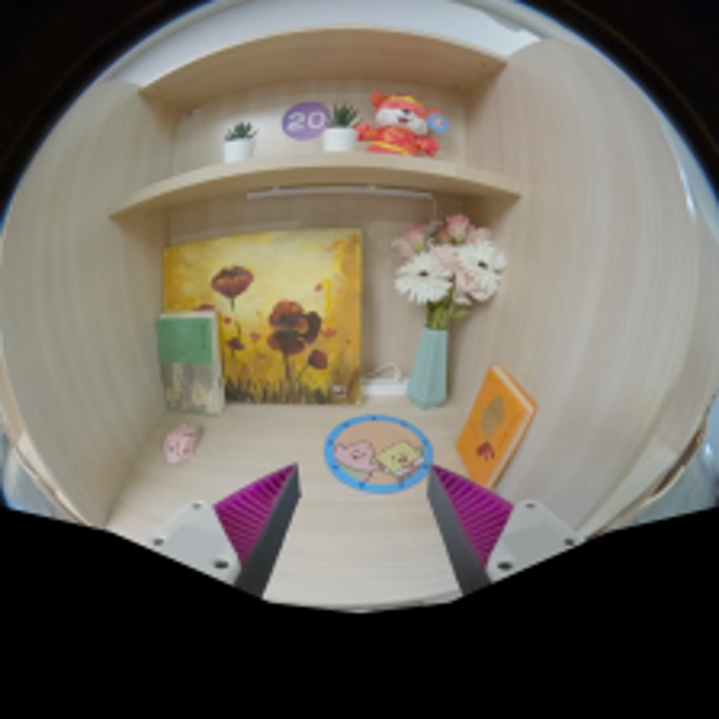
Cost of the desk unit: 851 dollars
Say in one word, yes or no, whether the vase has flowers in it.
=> Yes
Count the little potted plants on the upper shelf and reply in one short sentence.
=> There are two little potted plants.
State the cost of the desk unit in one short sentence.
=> The desk unit costs 851 dollars.
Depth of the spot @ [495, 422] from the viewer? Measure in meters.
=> 0.414
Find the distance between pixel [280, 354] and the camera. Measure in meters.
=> 0.616
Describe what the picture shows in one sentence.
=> A gripper reaches toward a pale wooden desk nook holding a yellow painting, a vase of flowers, books and a round mat, with a plush toy and small plants on the shelf above.
